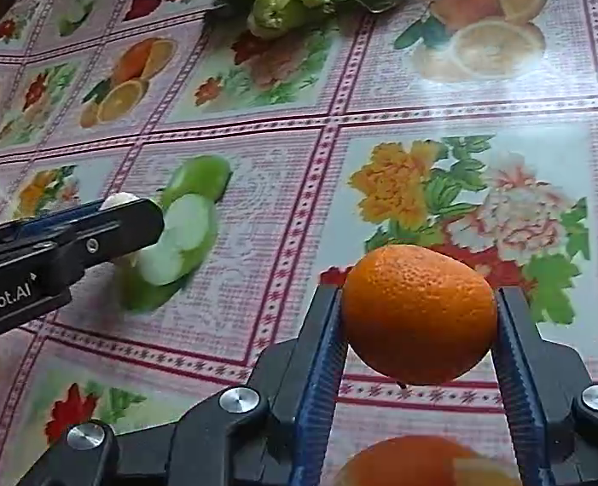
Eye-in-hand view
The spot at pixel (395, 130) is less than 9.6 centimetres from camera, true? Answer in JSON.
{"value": false}
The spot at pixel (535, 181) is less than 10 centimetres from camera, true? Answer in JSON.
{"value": false}
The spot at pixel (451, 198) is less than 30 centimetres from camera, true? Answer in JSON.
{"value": true}
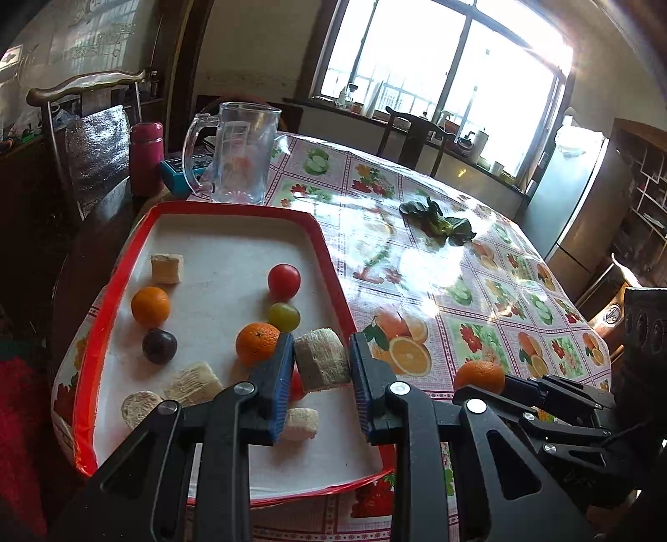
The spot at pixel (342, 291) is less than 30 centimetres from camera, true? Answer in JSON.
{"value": true}
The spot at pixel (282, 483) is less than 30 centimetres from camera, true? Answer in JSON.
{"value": true}
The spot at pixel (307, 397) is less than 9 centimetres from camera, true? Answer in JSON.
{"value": false}
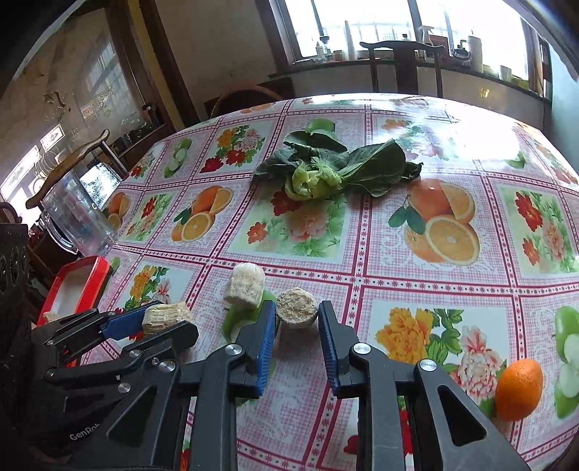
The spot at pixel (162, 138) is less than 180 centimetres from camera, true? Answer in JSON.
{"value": true}
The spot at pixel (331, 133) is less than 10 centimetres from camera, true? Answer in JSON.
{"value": false}
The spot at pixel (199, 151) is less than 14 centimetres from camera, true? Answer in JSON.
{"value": false}
